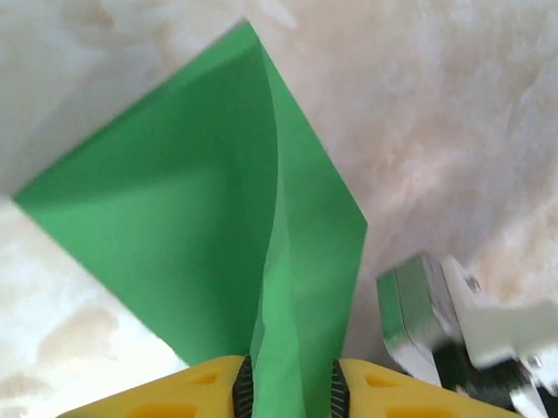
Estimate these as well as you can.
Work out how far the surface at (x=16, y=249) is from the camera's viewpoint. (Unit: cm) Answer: Close to 13.0 centimeters.
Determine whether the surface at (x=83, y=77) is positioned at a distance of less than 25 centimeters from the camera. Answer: Yes.
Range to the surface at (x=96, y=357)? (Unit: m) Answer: Estimated at 0.148 meters.
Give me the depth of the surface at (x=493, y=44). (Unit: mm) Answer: It's roughly 246 millimeters from the lens.
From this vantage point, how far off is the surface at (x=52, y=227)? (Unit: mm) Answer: Roughly 134 millimeters.
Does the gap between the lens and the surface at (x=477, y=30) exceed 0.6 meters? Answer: No.
